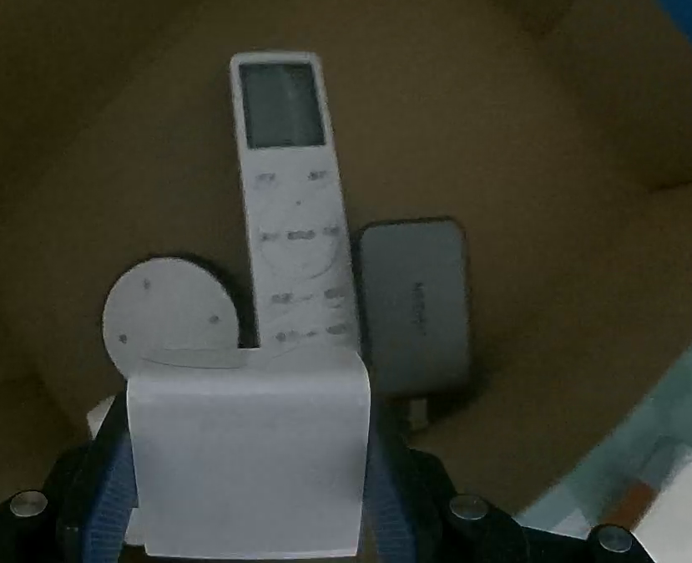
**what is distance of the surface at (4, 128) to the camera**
From the lens, the surface at (4, 128) is about 7.0 inches away.

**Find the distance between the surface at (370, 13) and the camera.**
The camera sees the surface at (370, 13) at a depth of 8.8 inches.

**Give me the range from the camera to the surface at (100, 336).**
The distance between the lens and the surface at (100, 336) is 8.5 inches.

